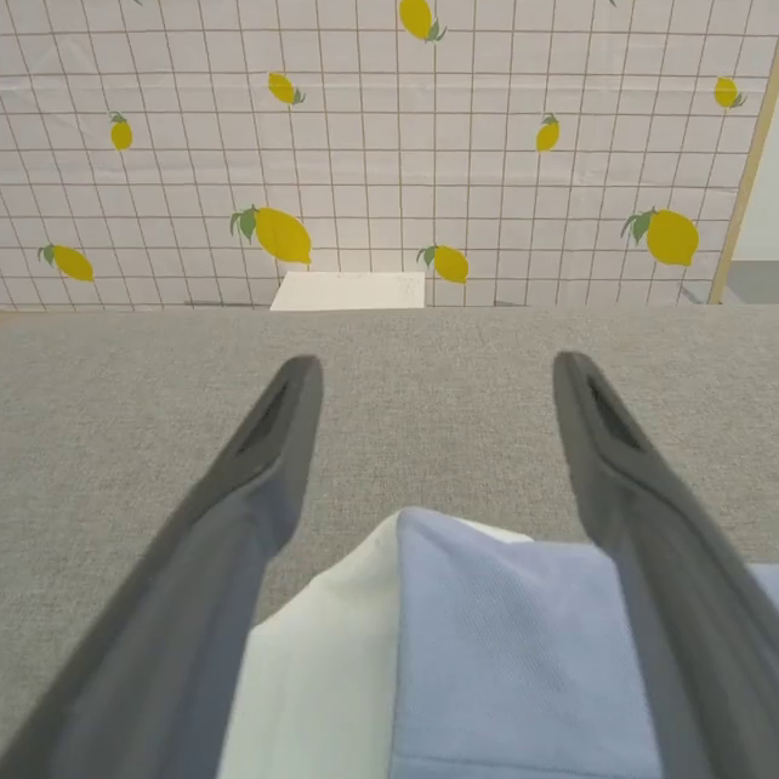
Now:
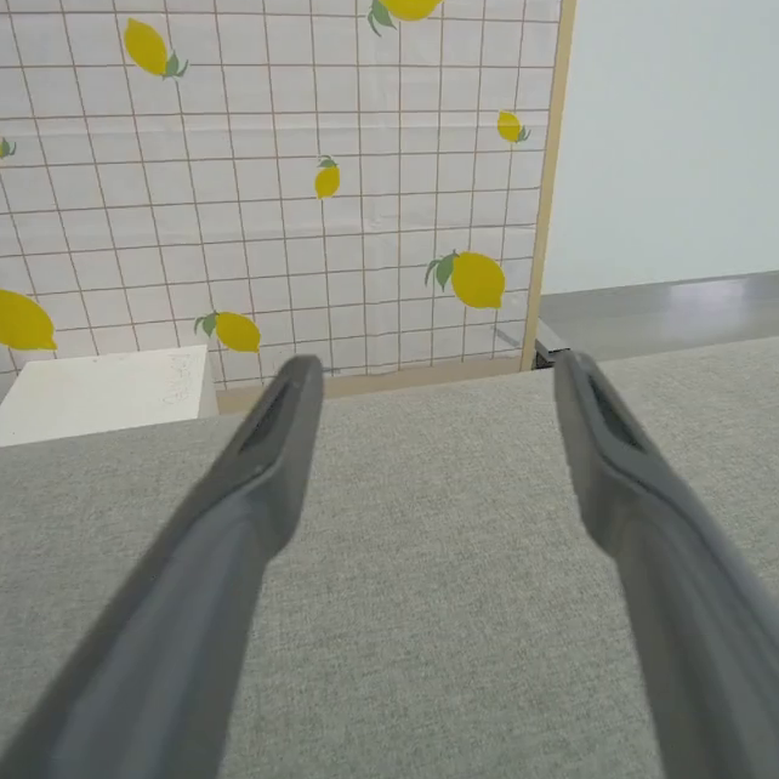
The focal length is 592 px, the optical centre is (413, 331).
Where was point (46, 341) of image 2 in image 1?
[304, 256]
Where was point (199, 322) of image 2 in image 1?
[421, 253]
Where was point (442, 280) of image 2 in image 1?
[637, 235]
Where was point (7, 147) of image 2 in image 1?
[299, 95]
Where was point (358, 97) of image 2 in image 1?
[587, 61]
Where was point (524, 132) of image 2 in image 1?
[740, 98]
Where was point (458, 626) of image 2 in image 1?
[705, 429]
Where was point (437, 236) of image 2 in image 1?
[639, 192]
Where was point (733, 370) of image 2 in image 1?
out of view
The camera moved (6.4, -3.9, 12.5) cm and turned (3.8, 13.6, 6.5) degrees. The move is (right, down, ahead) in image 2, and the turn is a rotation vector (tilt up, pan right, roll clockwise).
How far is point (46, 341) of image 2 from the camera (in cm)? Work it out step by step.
Same point in image 1: (304, 256)
Lens distortion: small
With the camera's turn undone = (304, 256) rotated by (-3.8, -13.6, -6.5) degrees = (144, 314)
Disparity in x = 144 - 46 = 98 px
Pixels from centre = 144 - 413 = -269 px
Depth = (focal length * move right - pixels from centre * move ahead) / disparity = (592 * 6.4 - (-269) * 12.5) / 98 = (3788.8 - (-3362.5)) / 98 = 7151.3 / 98 = 73.0 cm
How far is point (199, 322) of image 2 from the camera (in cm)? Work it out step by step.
Same point in image 1: (421, 253)
Lens distortion: small
With the camera's turn undone = (421, 253) rotated by (-3.8, -13.6, -6.5) degrees = (272, 299)
Disparity in x = 272 - 199 = 73 px
Pixels from centre = 272 - 413 = -141 px
Depth = (focal length * move right - pixels from centre * move ahead) / disparity = (592 * 6.4 - (-141) * 12.5) / 73 = (3788.8 - (-1762.5)) / 73 = 5551.3 / 73 = 76.0 cm
